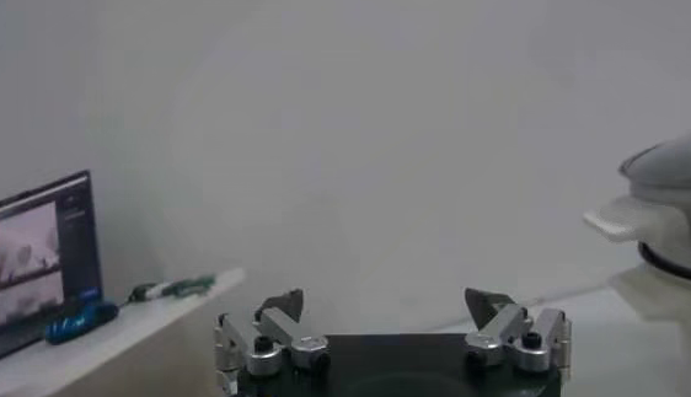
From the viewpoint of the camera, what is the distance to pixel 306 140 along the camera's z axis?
71.4cm

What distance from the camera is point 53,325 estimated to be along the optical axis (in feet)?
1.620

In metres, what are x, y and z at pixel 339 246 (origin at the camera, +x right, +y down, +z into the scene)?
(-0.009, 0.085, 0.719)

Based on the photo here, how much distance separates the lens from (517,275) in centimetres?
64.7

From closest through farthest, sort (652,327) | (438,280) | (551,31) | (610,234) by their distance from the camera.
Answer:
(610,234) → (652,327) → (551,31) → (438,280)

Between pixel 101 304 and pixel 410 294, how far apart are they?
1.504ft

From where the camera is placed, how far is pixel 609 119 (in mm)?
586

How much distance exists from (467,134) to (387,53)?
18.6cm

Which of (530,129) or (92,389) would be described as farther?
(92,389)

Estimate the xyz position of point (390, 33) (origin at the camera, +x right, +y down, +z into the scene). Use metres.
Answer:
(0.074, -0.267, 0.654)

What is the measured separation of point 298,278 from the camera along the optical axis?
2.447 ft

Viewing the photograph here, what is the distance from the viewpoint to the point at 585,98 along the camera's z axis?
0.591m

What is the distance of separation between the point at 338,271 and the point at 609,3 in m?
0.592

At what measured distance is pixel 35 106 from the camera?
0.854m

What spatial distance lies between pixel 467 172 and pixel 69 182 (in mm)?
706

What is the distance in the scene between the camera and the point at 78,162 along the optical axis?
844 millimetres

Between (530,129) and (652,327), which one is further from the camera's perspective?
(530,129)

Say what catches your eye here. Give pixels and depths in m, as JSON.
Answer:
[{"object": "laptop", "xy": [28, 267], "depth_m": 0.737}]
